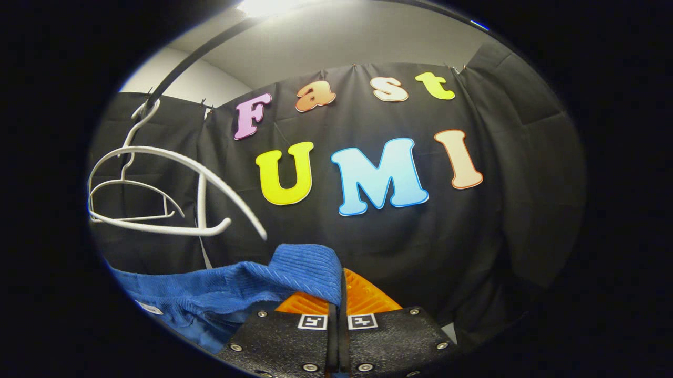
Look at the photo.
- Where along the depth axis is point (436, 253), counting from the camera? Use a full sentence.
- The distance from the camera to point (436, 253) is 63.3 centimetres.
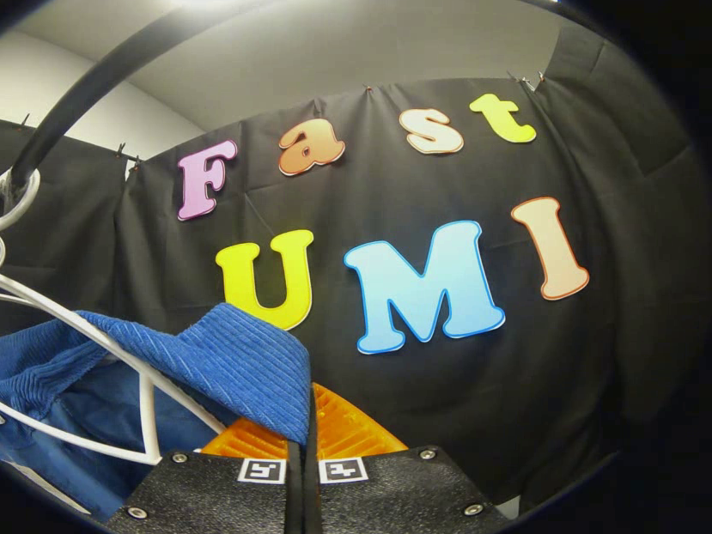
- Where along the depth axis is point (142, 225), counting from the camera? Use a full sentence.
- The distance from the camera to point (142, 225) is 88.0 centimetres.
